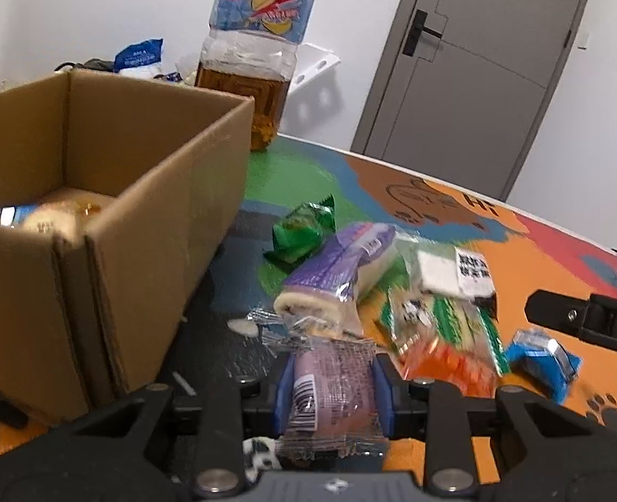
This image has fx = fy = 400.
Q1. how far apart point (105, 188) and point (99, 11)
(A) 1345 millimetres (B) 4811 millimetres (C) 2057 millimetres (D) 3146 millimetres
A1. C

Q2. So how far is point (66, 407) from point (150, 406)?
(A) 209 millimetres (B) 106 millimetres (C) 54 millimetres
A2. C

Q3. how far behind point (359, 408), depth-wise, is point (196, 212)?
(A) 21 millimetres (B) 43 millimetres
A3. B

